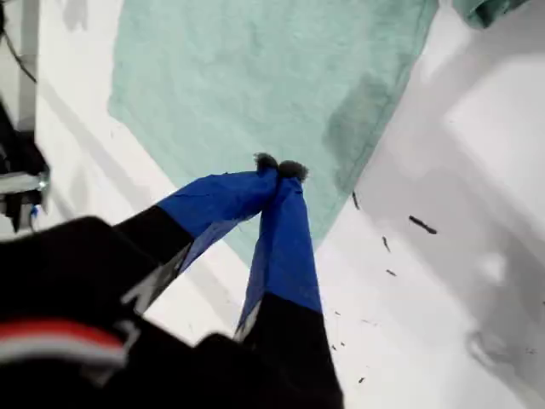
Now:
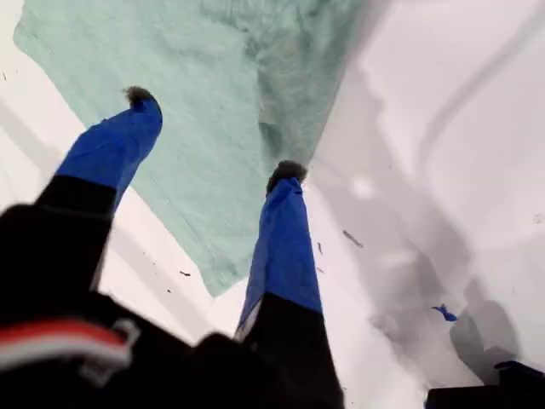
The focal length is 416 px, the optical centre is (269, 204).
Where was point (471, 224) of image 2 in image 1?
out of view
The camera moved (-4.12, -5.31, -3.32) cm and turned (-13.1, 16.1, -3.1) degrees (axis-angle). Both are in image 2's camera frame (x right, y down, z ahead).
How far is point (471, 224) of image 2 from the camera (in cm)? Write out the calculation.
Same point in image 1: out of view, so can't triangulate
Estimated depth ≈ 23.4 cm
